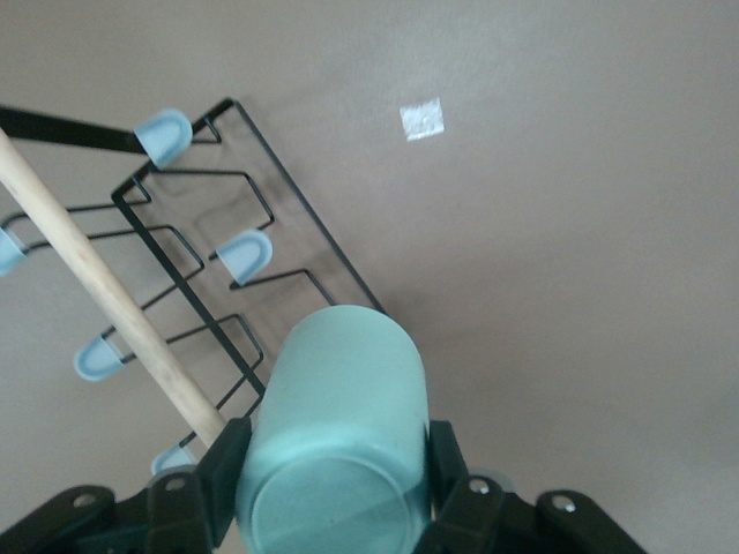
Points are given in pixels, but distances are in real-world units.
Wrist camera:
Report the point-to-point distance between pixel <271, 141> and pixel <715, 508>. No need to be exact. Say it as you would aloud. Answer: four hundred eighty-one millimetres
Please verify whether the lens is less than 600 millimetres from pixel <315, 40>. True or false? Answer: true
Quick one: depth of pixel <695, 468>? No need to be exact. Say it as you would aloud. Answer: three hundred seventy-two millimetres
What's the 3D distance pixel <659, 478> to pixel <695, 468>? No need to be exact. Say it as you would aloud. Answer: twenty-nine millimetres
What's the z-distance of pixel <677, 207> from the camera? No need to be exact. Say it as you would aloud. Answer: three hundred thirty-three millimetres
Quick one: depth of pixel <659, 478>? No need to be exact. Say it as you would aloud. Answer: three hundred seventy-eight millimetres
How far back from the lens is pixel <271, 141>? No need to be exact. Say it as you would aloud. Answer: three hundred fifty-four millimetres
